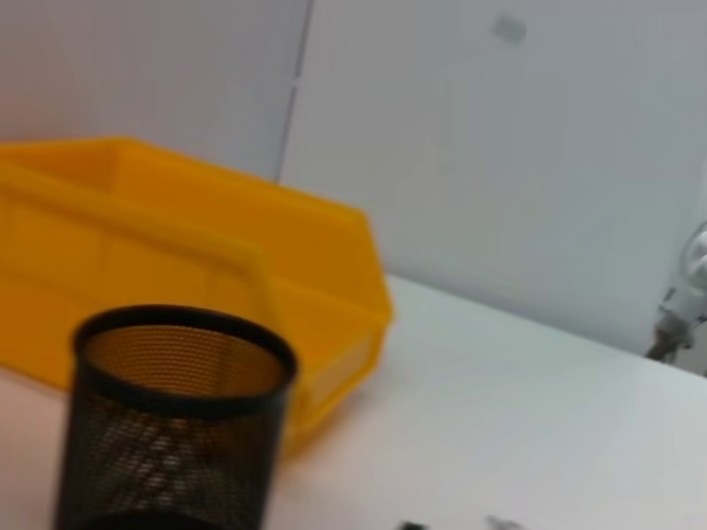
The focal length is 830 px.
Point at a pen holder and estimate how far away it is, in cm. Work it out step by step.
Location: (171, 451)
Endpoints: (68, 427), (278, 449)
Apparent span = √((278 − 68)² + (449 − 427)²) = 211 px
Actual span ≈ 7.3 cm
Depth = focal length × actual span / apparent span = 830 × 7.3 / 211 = 28.7 cm
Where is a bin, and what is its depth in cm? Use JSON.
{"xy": [180, 258], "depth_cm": 41.1}
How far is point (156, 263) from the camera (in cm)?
41.7
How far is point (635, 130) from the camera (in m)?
0.771
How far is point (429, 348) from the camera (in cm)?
66.0
